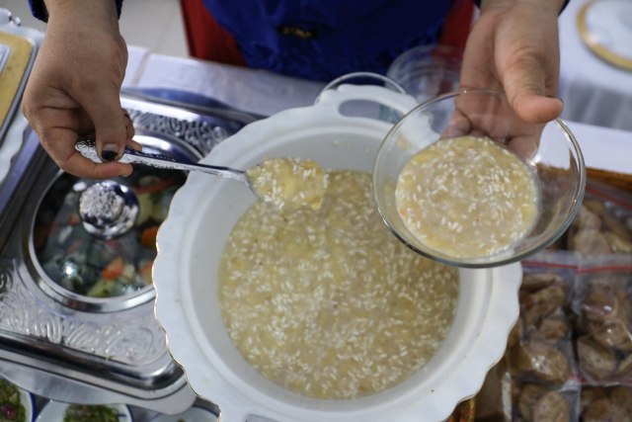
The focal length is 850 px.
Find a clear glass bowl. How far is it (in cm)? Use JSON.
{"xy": [504, 130], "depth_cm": 61.9}
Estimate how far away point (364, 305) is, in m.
0.636
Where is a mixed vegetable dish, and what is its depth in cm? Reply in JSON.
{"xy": [94, 252], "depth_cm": 64.2}
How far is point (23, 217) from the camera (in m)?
0.654
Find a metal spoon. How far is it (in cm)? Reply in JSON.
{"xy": [255, 182], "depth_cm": 62.3}
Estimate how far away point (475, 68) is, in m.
0.649
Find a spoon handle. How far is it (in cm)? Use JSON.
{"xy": [160, 162], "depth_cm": 59.9}
